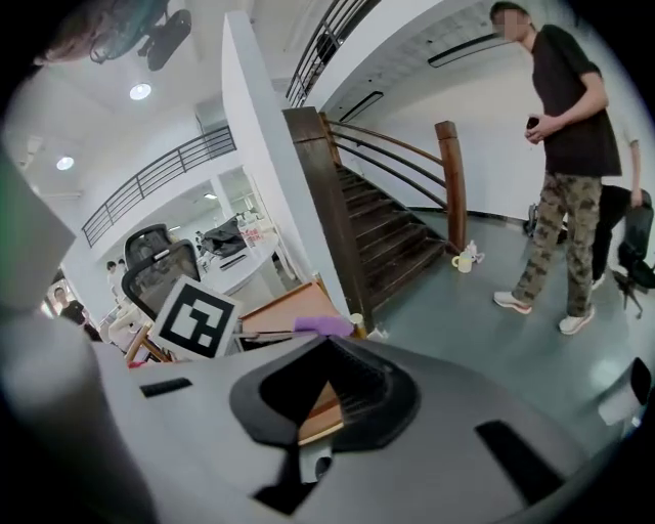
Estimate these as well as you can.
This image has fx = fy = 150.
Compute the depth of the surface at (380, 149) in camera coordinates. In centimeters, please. Approx. 167.9 cm
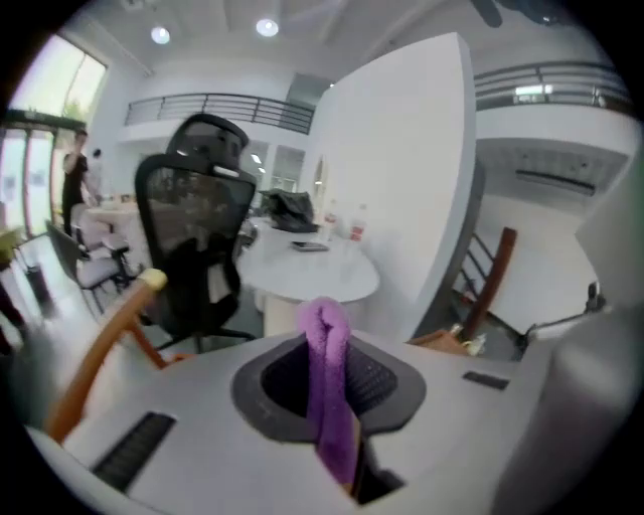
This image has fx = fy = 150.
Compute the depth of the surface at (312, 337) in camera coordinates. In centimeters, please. Approx. 8.2 cm
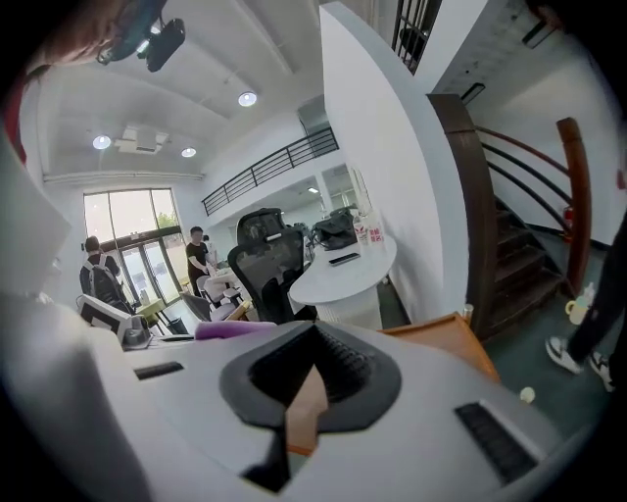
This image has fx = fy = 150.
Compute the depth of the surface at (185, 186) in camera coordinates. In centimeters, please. Approx. 413.9 cm
